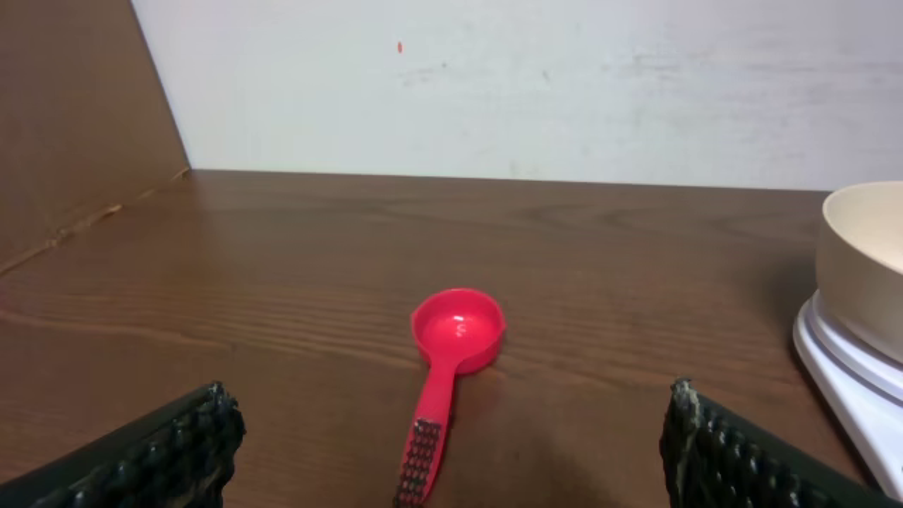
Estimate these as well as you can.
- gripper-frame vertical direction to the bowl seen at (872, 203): down
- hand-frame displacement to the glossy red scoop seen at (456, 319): 0.1 cm right / 12.4 cm down / 21.8 cm forward
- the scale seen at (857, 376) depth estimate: 27.2 cm
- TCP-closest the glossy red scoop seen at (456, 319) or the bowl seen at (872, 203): the glossy red scoop
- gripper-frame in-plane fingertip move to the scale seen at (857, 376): 24.1 cm right / 11.3 cm down
